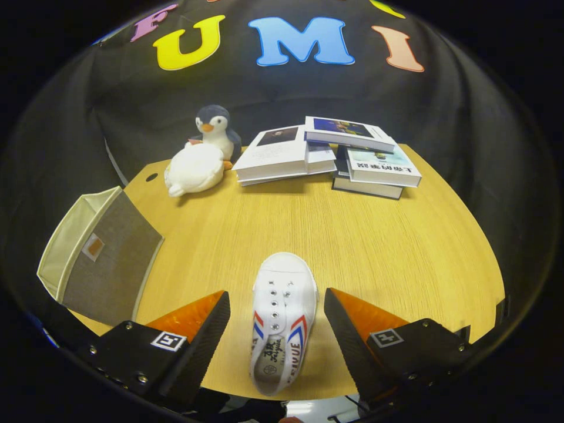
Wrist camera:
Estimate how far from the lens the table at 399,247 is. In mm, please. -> around 292 mm
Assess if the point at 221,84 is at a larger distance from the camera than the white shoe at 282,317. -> yes
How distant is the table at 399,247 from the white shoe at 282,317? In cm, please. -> around 24.1 cm
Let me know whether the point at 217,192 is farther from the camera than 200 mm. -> yes
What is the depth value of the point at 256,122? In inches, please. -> around 27.5 in
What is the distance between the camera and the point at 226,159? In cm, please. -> around 55.2 cm
